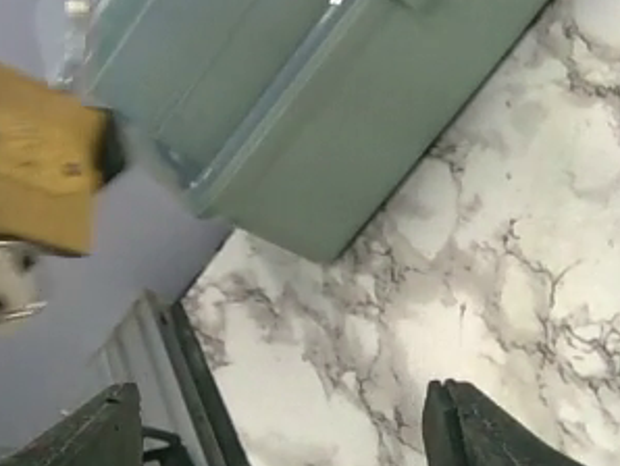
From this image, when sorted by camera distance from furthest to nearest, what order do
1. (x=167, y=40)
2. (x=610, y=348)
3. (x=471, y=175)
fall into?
(x=471, y=175) > (x=167, y=40) > (x=610, y=348)

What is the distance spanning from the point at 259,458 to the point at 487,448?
1.386 ft

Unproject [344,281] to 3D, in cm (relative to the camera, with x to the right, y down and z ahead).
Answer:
(2.2, 3.2, 52.9)

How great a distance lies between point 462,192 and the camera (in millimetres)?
484

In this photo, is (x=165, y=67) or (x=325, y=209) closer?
(x=165, y=67)

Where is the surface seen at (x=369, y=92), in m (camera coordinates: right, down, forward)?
(0.034, -0.080, 0.478)

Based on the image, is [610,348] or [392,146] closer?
[610,348]

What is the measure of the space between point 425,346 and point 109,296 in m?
0.38

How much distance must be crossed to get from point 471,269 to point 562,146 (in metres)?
0.08

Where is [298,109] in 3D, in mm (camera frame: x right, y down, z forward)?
(-6, -68, 461)

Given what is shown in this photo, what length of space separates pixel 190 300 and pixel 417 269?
25.2cm

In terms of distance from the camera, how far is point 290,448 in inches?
19.22

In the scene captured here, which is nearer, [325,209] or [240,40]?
[240,40]

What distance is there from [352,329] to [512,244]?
11.6 centimetres

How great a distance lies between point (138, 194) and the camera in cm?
69.3

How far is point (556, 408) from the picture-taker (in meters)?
0.36

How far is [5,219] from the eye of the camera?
0.488 ft

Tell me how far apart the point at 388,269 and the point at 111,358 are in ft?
1.10

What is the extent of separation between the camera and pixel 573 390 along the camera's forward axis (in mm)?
362

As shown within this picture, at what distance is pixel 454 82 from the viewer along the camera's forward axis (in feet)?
1.65

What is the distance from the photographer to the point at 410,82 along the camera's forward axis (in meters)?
0.49

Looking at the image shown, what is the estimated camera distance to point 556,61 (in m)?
0.48

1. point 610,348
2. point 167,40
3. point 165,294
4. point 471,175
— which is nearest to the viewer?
point 610,348
